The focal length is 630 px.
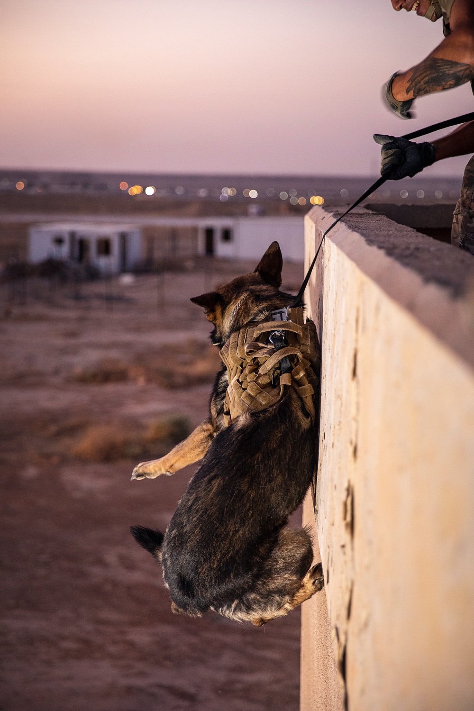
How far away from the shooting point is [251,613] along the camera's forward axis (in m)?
2.93

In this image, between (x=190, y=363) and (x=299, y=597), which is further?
(x=190, y=363)

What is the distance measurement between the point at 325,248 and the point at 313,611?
2192 mm

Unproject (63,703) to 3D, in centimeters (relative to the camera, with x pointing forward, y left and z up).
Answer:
(847, 234, -470)

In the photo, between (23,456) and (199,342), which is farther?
(199,342)

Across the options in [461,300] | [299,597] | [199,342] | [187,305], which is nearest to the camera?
[461,300]

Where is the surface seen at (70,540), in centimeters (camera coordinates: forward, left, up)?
(1237, 328, -364)

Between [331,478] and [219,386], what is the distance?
5.22ft

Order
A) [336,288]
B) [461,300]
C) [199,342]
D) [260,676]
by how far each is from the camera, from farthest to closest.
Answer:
1. [199,342]
2. [260,676]
3. [336,288]
4. [461,300]

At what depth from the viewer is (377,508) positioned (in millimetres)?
1352

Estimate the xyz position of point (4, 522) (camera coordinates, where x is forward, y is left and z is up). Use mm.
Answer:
(12914, 4786, -3430)

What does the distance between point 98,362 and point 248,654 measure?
16392 millimetres

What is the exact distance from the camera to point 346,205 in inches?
173

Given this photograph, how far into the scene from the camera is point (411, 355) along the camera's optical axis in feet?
3.46

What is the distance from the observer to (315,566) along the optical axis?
3023 mm

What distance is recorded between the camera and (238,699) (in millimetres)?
8562

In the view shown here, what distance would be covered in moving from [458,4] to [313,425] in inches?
75.5

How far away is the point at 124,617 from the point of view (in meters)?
10.3

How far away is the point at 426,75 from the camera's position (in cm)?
267

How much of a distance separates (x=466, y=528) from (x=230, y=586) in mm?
2125

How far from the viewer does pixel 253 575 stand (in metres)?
2.85

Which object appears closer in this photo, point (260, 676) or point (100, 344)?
point (260, 676)

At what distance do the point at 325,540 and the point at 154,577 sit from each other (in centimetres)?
973
